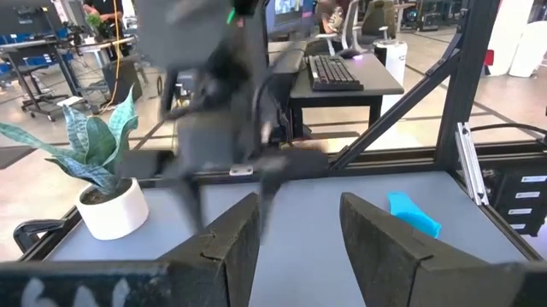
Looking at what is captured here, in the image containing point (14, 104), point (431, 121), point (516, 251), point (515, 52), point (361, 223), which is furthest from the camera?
point (14, 104)

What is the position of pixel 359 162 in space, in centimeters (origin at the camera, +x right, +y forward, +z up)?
(17.9, 59.4, -1.4)

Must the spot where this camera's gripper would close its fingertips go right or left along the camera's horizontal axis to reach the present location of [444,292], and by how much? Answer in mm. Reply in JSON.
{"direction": "right", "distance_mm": 21}

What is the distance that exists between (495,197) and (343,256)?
0.414 metres

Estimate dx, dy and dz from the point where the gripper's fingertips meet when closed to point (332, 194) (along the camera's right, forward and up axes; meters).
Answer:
(0.098, 0.425, -0.054)

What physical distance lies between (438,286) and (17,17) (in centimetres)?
487.7

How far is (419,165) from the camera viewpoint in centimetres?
56.8

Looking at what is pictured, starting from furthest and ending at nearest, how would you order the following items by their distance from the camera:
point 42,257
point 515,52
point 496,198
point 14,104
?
point 14,104 > point 515,52 > point 496,198 > point 42,257

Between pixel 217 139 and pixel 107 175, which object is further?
pixel 107 175

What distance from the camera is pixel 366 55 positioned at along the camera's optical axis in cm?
129.8

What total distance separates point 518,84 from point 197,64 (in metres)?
4.556

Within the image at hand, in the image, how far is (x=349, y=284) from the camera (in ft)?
1.201

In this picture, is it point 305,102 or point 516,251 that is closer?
point 516,251

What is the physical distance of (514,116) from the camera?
8.798 ft

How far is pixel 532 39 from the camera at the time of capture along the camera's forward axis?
3.396m

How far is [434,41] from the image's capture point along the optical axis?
505.8 centimetres

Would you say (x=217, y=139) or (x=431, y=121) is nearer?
(x=217, y=139)

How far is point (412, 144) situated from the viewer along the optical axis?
64.5 cm

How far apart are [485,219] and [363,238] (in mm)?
483

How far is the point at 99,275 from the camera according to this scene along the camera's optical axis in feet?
0.115

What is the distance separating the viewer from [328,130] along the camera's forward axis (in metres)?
2.573

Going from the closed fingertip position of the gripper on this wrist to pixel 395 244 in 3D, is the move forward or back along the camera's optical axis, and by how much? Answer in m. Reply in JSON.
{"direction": "back", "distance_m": 0.044}

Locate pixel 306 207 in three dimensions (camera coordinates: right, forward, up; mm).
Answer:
(56, 508, -95)

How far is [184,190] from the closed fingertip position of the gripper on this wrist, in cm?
17.0

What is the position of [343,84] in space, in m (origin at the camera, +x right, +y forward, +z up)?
(0.213, 0.874, 0.226)

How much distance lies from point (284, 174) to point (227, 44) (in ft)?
0.407

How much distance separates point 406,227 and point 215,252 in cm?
5.0
